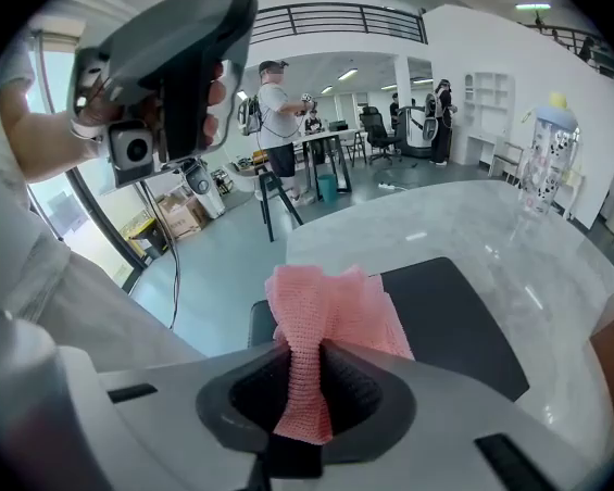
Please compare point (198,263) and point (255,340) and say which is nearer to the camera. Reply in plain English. Point (198,263) and point (255,340) differ in depth, and the closer of them is point (255,340).
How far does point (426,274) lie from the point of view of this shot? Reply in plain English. The z-distance from the camera to point (426,274) is 5.7 inches.
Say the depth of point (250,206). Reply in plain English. Point (250,206) sits 97.7 inches from the camera.
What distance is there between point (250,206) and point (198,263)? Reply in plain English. The segment joining point (250,206) and point (198,263) has a length of 46.7 inches.
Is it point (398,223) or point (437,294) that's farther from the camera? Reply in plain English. Comparing how far point (398,223) and point (437,294) are from the camera, the farther is point (398,223).
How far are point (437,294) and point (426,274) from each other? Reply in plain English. The distance separating point (437,294) and point (426,274) is roughly 1.0 inches.
